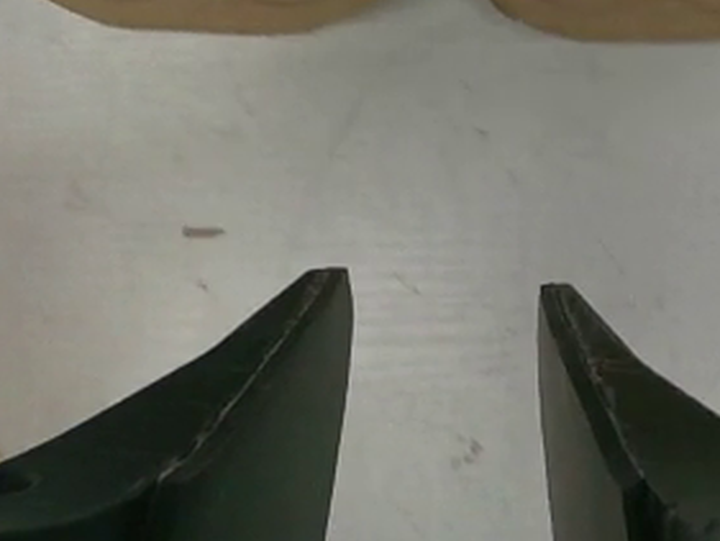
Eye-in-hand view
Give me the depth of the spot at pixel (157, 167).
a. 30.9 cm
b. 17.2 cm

a.

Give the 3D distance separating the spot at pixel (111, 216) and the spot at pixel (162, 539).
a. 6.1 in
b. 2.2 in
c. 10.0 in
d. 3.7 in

c.

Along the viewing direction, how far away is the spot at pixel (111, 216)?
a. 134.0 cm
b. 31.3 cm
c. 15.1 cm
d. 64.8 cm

b.

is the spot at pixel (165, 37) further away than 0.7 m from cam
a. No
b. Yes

a.

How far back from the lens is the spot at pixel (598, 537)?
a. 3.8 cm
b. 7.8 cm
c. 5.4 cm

b.

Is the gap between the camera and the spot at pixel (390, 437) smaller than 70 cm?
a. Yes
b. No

a.

